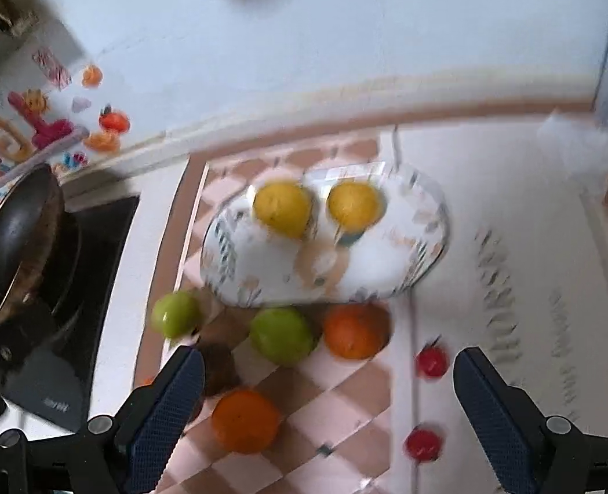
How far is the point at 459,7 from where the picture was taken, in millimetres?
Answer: 319 millimetres
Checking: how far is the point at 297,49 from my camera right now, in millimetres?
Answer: 402 millimetres
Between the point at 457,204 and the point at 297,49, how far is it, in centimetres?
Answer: 27.1 centimetres
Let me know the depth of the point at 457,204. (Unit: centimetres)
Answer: 37.0 centimetres
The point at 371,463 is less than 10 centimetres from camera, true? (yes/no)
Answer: no
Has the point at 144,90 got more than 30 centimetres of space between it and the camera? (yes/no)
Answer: yes
